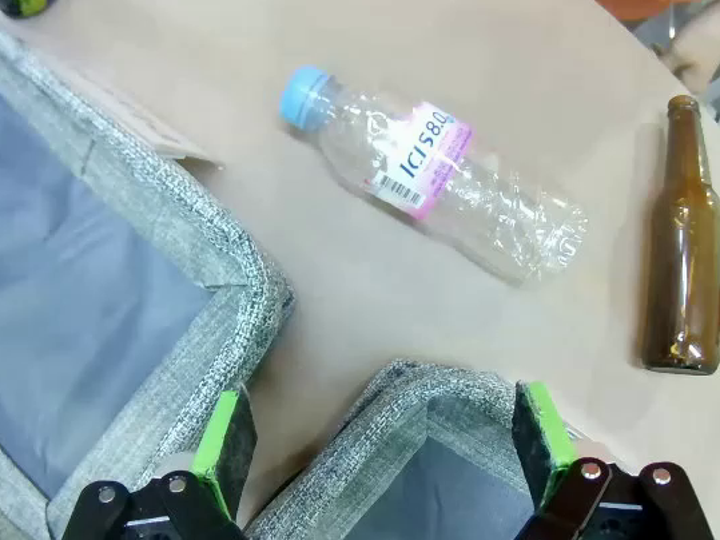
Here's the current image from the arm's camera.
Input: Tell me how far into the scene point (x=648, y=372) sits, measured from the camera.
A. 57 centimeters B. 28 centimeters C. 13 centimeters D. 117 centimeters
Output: B.
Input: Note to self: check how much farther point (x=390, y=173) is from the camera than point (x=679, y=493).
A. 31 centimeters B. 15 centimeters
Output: B.
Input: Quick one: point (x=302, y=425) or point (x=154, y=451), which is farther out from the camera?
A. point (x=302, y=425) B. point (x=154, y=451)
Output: A.
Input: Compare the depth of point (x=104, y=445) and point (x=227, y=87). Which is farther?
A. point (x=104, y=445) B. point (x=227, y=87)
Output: B.
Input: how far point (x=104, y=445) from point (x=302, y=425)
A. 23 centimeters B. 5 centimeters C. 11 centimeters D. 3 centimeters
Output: C.
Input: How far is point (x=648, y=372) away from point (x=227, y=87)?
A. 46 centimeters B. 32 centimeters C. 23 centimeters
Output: B.
